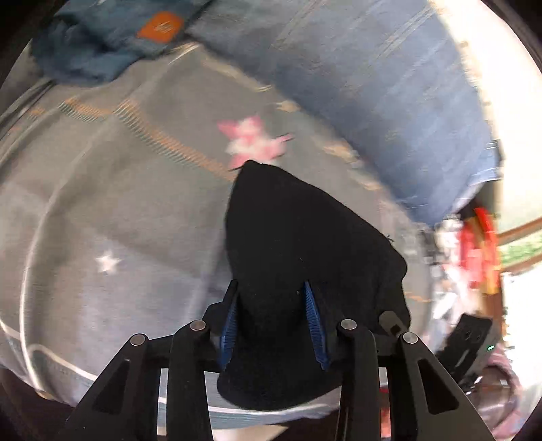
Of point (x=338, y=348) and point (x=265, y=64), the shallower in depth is point (x=338, y=348).
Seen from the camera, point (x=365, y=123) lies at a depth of 39.1 cm.
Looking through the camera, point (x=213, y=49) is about 27.5 cm away.
